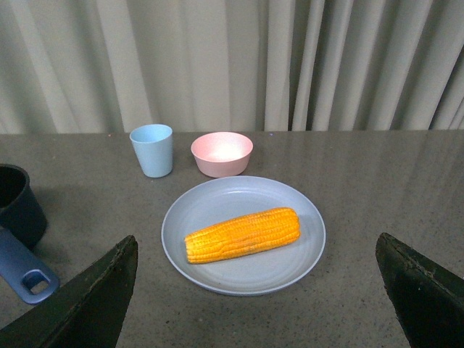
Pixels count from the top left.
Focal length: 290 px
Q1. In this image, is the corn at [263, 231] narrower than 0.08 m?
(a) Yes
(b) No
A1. (a)

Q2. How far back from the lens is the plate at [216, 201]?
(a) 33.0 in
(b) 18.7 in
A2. (b)

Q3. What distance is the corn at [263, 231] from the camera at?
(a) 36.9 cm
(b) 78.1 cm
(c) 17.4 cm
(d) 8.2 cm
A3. (a)

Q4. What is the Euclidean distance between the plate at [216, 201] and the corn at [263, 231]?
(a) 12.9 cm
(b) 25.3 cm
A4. (a)

